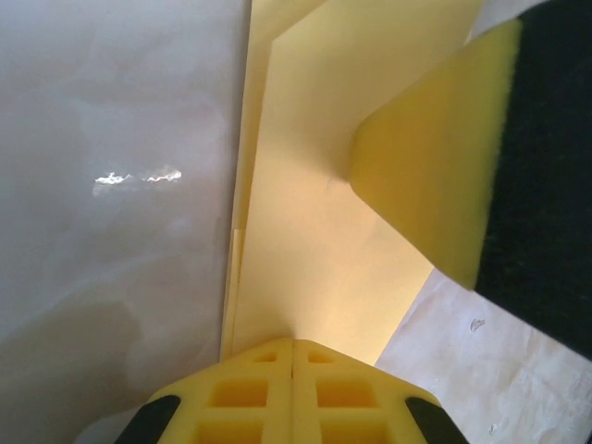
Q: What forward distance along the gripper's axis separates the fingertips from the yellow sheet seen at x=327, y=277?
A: 15 millimetres.
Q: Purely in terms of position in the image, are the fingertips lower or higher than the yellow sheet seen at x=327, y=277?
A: Lower.
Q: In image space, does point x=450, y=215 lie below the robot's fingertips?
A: No.
